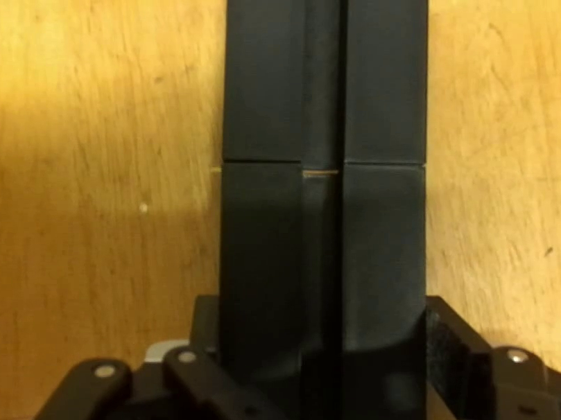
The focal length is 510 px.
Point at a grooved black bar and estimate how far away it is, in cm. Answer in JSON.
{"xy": [385, 134], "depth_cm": 14.2}
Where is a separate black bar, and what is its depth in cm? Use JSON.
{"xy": [385, 279], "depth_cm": 14.0}
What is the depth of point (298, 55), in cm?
14.5
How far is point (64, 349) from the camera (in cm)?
17.1
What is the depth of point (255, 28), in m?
0.15
